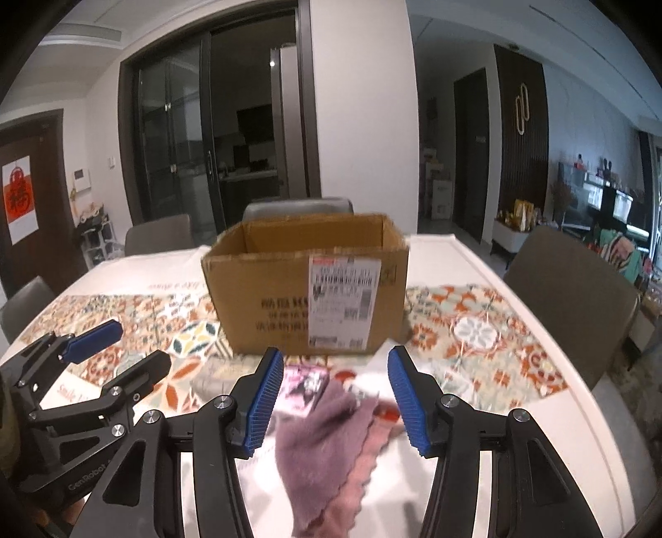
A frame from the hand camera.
Input: How much jaw opening does the white paper near column 341, row 284 require? A rough figure will do. Tell me briefly.
Output: Something like 73 millimetres.
Input: distance from camera to the mauve cloth near column 318, row 449? A rough figure will do. Answer in a sentence.
Output: It's about 205 millimetres away.
Input: Estimate the true distance between the mauve cloth near column 318, row 449 and the white paper near column 341, row 284. A rough figure will do. Tell me briefly.
Output: About 169 millimetres.
Input: How far back from the lens is the white paper near column 341, row 284? A rough figure will do. Tell me briefly.
Output: Somewhere near 269 millimetres.
